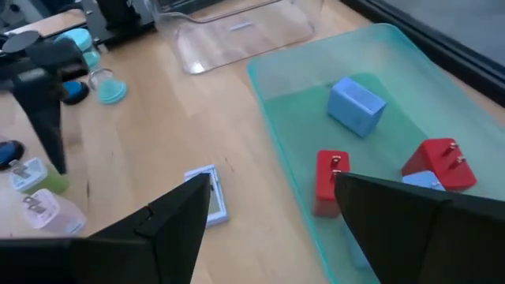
To move the blue block at x=355, y=106 farther from the middle of the picture, which way would it have to go, left or right?
Answer:
right
Which side edge of the image, left or right, would the blue block at x=355, y=106 reach if pushed sideways along the longest route out?
Answer:
left
